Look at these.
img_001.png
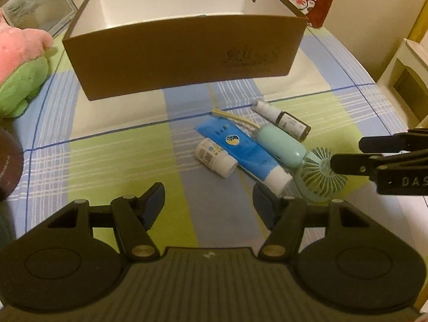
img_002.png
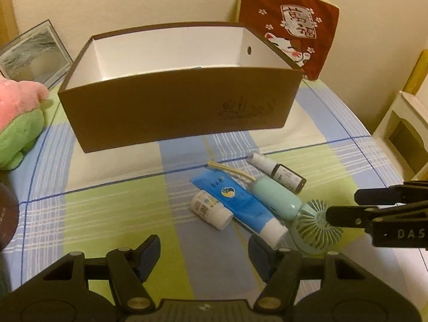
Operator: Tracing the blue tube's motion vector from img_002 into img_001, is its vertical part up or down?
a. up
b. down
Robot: a.
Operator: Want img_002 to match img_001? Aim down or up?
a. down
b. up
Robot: a.
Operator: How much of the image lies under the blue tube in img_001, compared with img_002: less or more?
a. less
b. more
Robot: b.
